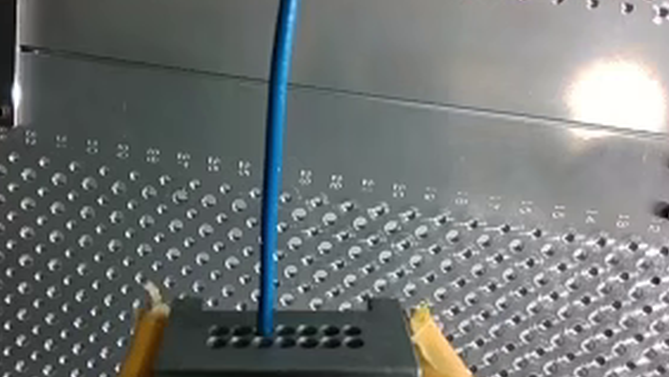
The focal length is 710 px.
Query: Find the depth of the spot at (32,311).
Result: The spot at (32,311) lies at roughly 47.7 centimetres from the camera.
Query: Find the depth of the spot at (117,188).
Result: The spot at (117,188) lies at roughly 45.9 centimetres from the camera.
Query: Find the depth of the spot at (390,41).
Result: The spot at (390,41) lies at roughly 44.0 centimetres from the camera.
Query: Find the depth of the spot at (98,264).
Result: The spot at (98,264) lies at roughly 47.0 centimetres from the camera.
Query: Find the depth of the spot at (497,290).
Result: The spot at (497,290) lies at roughly 47.5 centimetres from the camera.
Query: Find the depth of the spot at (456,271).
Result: The spot at (456,271) lies at roughly 47.2 centimetres from the camera.
